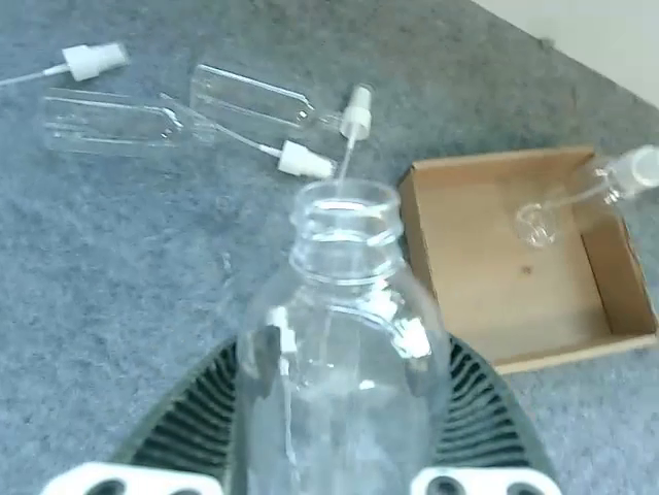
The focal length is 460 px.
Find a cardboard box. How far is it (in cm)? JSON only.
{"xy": [531, 308], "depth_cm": 35.5}
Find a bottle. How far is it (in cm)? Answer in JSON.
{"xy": [593, 191], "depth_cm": 30.6}
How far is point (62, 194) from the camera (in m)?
0.326
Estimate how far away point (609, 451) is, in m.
0.332
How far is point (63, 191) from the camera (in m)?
0.327
